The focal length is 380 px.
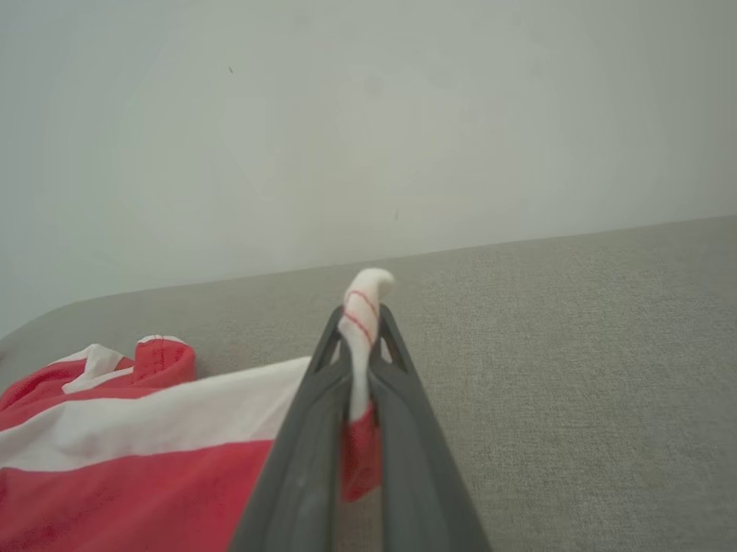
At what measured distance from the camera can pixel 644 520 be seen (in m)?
0.143

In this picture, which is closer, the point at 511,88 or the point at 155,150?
the point at 511,88

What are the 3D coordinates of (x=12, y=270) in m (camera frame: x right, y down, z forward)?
(-0.779, -0.014, 0.815)

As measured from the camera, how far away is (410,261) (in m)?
0.427

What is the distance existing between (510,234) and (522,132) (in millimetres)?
142

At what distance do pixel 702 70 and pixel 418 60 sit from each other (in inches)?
13.46

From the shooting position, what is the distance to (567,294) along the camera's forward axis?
291 millimetres

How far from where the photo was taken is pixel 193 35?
0.552 m

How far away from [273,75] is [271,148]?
9.8cm

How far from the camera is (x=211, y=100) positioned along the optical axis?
0.583m

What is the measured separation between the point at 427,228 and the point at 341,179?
6.00 inches

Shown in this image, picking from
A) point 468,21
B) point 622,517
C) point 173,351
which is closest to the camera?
point 622,517

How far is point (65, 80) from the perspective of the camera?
2.021ft

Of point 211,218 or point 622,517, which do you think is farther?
point 211,218

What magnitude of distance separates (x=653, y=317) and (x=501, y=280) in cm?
11.5

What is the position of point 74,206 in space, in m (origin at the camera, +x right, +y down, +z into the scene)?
(-0.548, -0.130, 0.711)

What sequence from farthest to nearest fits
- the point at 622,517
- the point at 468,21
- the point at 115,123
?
the point at 115,123 > the point at 468,21 > the point at 622,517

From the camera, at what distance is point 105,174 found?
0.671m

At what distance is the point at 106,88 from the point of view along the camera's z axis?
609 millimetres

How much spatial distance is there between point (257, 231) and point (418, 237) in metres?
0.274

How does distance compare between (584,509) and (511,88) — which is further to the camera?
(511,88)

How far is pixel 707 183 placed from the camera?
1.603 ft

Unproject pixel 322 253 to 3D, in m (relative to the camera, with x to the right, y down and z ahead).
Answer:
(-0.078, -0.038, 0.648)
